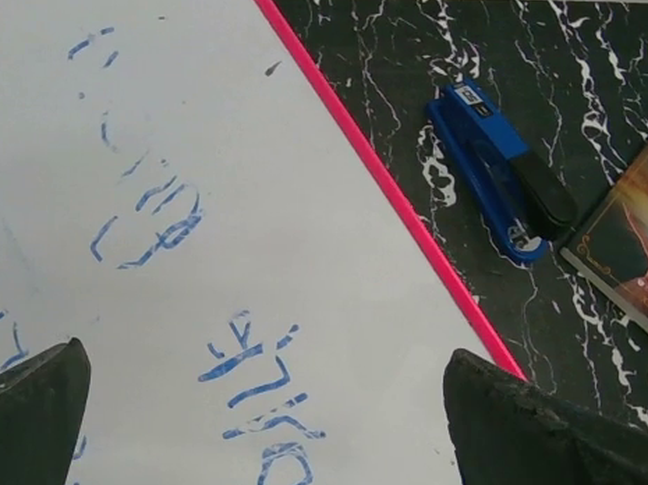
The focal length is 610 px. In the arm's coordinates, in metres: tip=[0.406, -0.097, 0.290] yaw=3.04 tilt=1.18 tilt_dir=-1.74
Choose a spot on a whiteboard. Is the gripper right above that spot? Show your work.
Whiteboard: pixel (102, 187)
Going straight down, the gripper lands at: (221, 402)
Error right in the picture ≈ -0.059 m
Error up in the picture ≈ 0.098 m
Picture right, in the arm's axes = (cos(yaw), sin(yaw)) = (cos(3.04), sin(3.04)) = (-0.995, 0.101)
Picture up, in the arm's axes = (-sin(yaw), cos(yaw)) = (-0.101, -0.995)
Move = error right × picture right + error up × picture up = -0.059 × (-0.995, 0.101) + 0.098 × (-0.101, -0.995) = (0.049, -0.103) m
Target = tip + move = (0.406, -0.097) + (0.049, -0.103) = (0.455, -0.200) m
Length of the move = √(0.049² + (-0.103)²) = 0.114 m
Lined up (within 0.02 m)? 0.114 ≥ 0.02, so no
